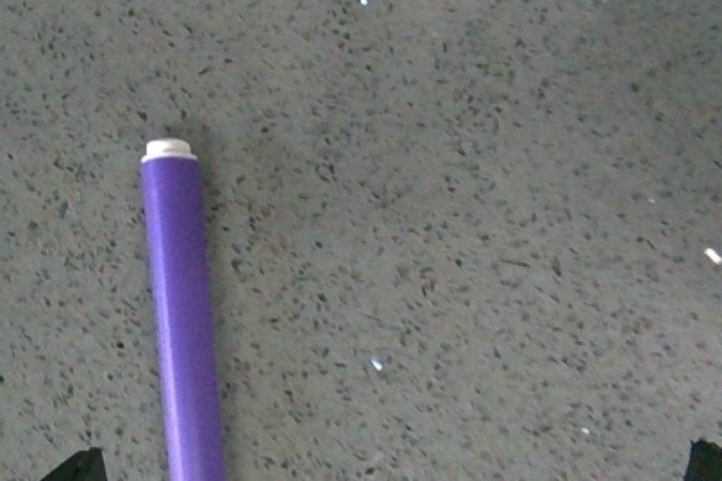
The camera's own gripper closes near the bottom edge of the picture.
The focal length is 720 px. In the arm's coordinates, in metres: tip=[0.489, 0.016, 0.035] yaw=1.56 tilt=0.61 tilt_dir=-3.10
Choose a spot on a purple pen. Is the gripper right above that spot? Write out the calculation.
Purple pen: pixel (172, 183)
Going straight down, the gripper lands at: (356, 430)
Error right in the picture ≈ -0.050 m
Error up in the picture ≈ 0.064 m
Picture right, in the arm's axes = (cos(yaw), sin(yaw)) = (cos(1.56), sin(1.56)) = (0.011, 1.000)
Picture up, in the arm's axes = (-sin(yaw), cos(yaw)) = (-1.000, 0.011)
Move = error right × picture right + error up × picture up = -0.050 × (0.011, 1.000) + 0.064 × (-1.000, 0.011) = (-0.065, -0.049) m
Goal = tip + move = (0.489, 0.016) + (-0.065, -0.049) = (0.424, -0.033) m
Distance to move = √((-0.065)² + (-0.049)²) = 0.081 m
Lined up (within 0.02 m)? 0.081 ≥ 0.02, so no
